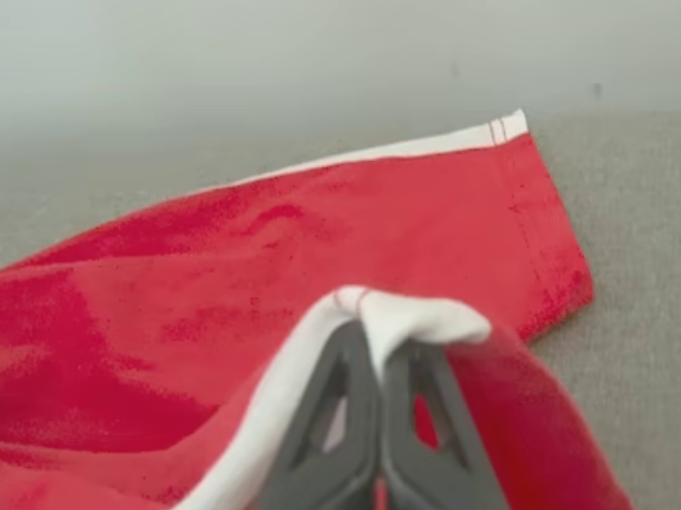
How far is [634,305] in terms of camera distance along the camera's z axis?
0.908 ft

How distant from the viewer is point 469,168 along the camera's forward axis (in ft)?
1.16

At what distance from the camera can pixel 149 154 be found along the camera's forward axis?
1.514 feet

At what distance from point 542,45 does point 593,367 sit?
0.29m

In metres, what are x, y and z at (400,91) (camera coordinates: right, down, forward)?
(0.042, -0.111, 0.558)

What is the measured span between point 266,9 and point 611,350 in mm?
362

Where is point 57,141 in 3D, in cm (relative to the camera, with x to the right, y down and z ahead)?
(-23.6, -9.6, 71.5)

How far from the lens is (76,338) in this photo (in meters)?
0.33

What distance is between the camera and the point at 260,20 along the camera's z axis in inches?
21.66

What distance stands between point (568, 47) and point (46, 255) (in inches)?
12.54

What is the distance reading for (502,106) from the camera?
54.2cm

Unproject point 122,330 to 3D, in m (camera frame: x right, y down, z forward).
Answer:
(-0.082, 0.029, 0.323)

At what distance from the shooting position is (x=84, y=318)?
332 mm

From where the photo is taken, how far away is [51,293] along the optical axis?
345 mm

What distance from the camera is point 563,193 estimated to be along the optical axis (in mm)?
329
